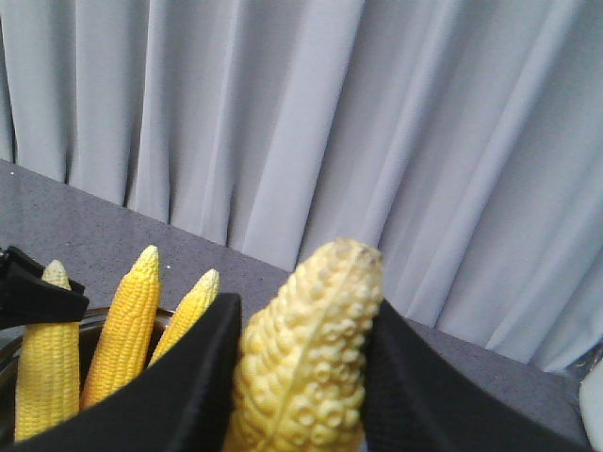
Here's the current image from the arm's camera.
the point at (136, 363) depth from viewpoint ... 45 centimetres
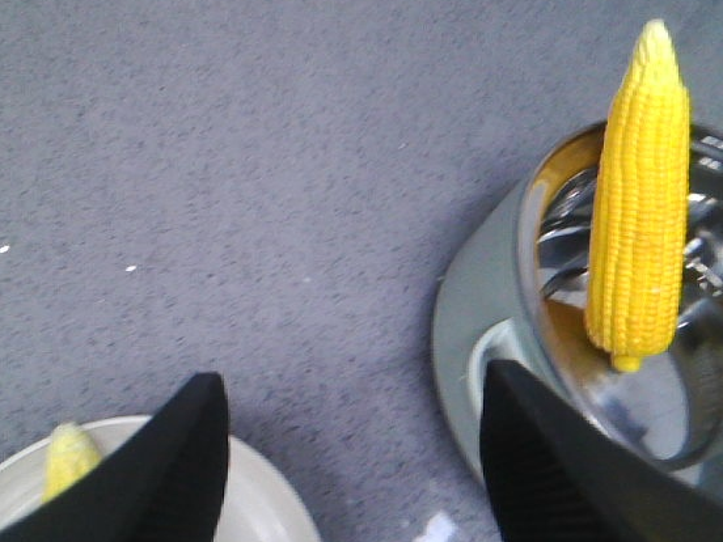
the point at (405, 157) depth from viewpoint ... 51 centimetres
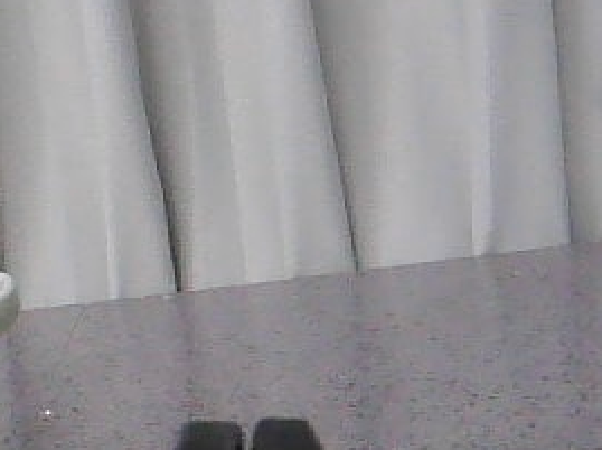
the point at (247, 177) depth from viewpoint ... 79 centimetres
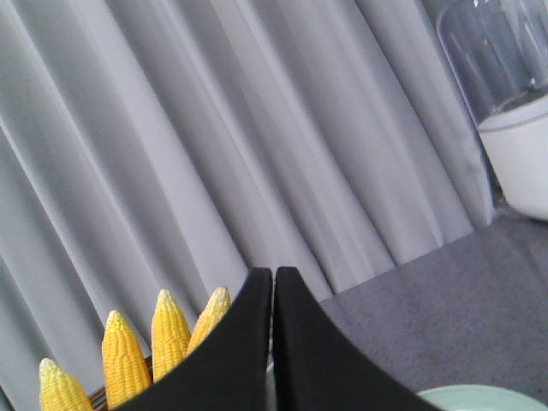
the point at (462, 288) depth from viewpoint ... 60 centimetres
